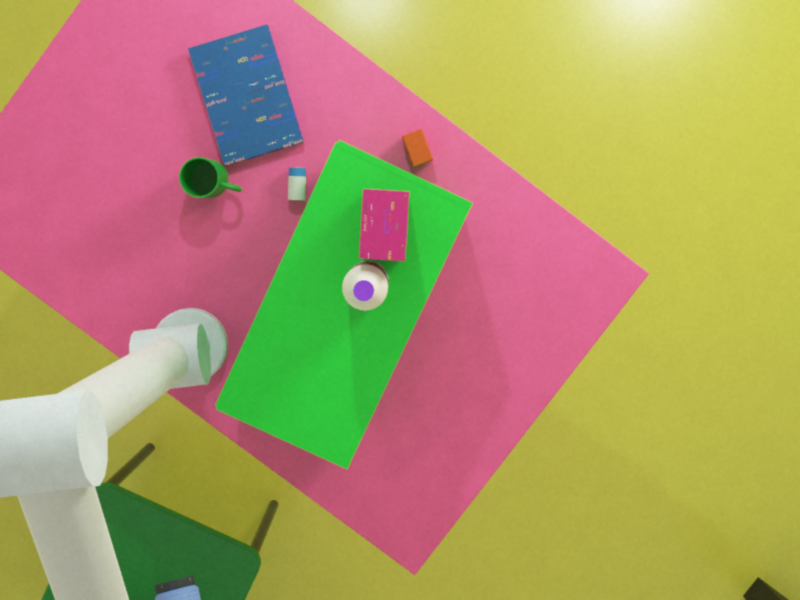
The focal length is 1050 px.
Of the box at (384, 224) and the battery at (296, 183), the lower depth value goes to the box.
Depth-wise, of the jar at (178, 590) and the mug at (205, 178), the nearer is the jar.
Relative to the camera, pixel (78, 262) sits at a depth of 2.01 m.
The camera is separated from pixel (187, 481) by 2.95 m.
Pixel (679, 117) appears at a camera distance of 2.86 m.
